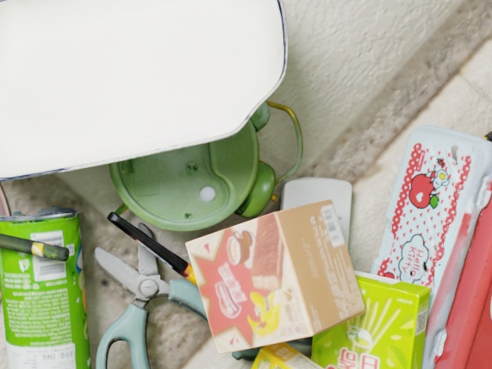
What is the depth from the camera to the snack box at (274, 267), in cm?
60.9
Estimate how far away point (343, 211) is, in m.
0.656
